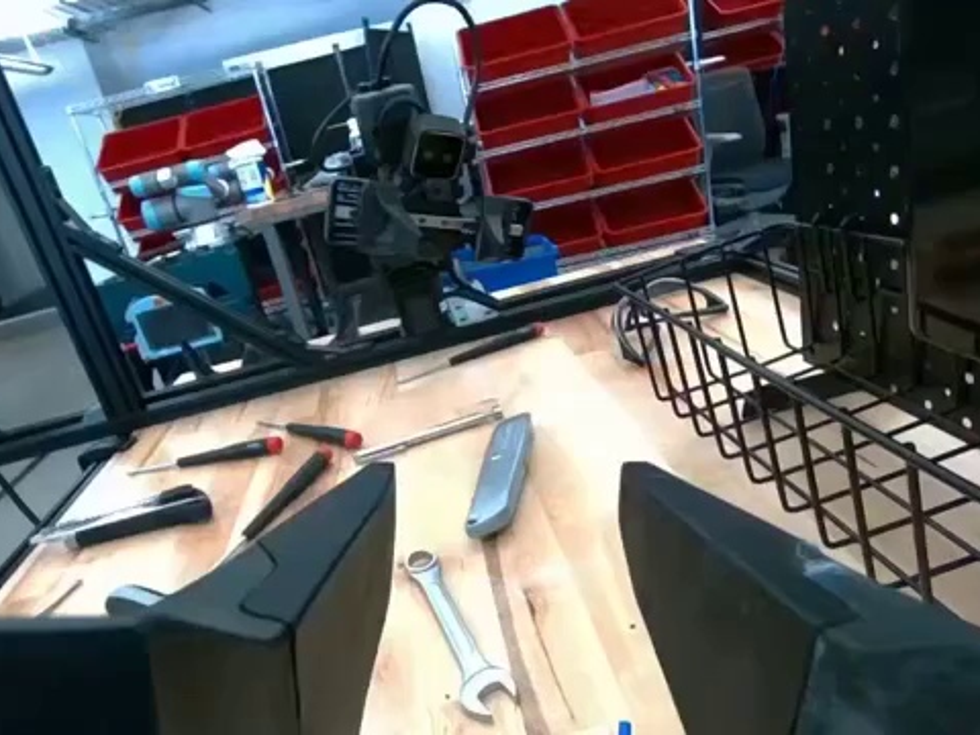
[request] How far ahead, along the approach direction, is the silver wrench @ column 486, row 676 from the gripper fingers, in cm? Number only.
[reply] 13.9
